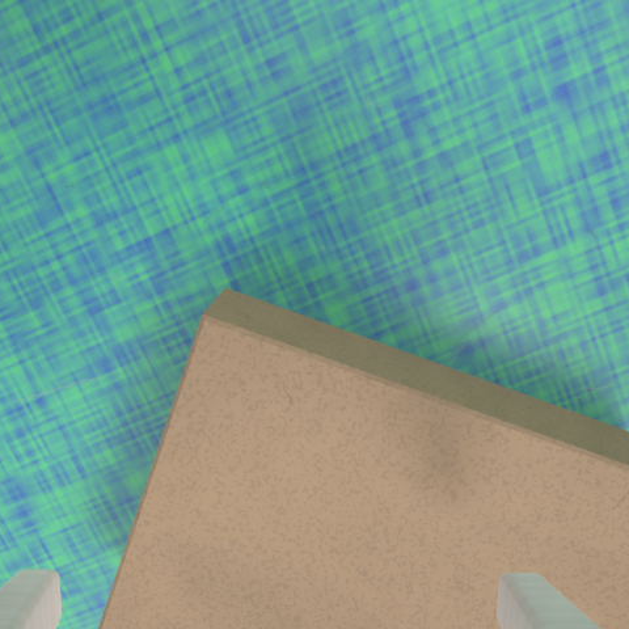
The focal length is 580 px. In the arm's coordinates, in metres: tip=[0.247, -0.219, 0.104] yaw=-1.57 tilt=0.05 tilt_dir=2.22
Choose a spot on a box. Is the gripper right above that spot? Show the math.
Box: pixel (381, 492)
Spot straight below the gripper: (285, 515)
Error right in the picture ~ 0.018 m
Error up in the picture ~ 0.005 m
Picture right, in the arm's axes = (cos(yaw), sin(yaw)) = (cos(-1.57), sin(-1.57)) = (0.001, -1.000)
Picture up, in the arm's axes = (-sin(yaw), cos(yaw)) = (1.000, 0.001)
Move = error right * picture right + error up * picture up = 0.018 * (0.001, -1.000) + 0.005 * (1.000, 0.001) = (0.005, -0.018) m
New position = tip + move = (0.247, -0.219) + (0.005, -0.018) = (0.252, -0.237) m
Distance to move = sqrt(0.005**2 + (-0.018)**2) = 0.019 m
Lined up (within 0.02 m)? 0.019 < 0.02, so yes
